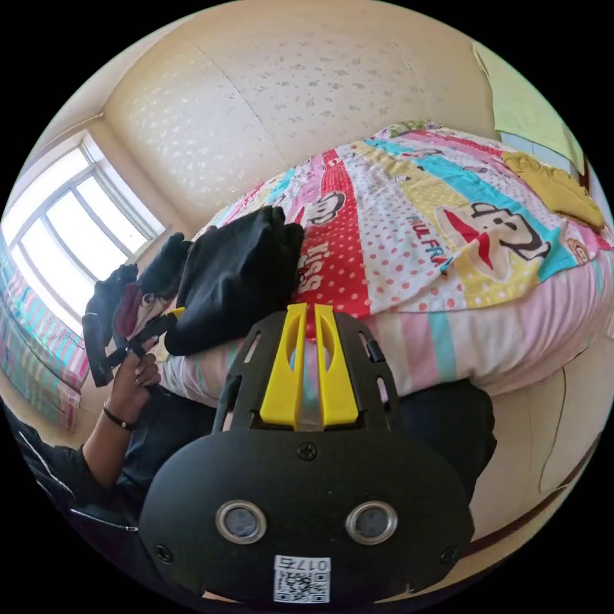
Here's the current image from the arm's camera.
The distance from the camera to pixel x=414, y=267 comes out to 17.5 centimeters.
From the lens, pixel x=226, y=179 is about 130.0 centimeters away.
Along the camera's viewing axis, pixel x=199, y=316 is 23.4 centimeters out.
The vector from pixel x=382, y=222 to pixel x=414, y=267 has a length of 12.2 centimeters.
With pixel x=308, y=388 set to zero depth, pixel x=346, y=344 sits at -10.3 centimeters.
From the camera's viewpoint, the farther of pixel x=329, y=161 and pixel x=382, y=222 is pixel x=329, y=161.
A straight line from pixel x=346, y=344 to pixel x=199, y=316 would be 23.0 centimeters long.
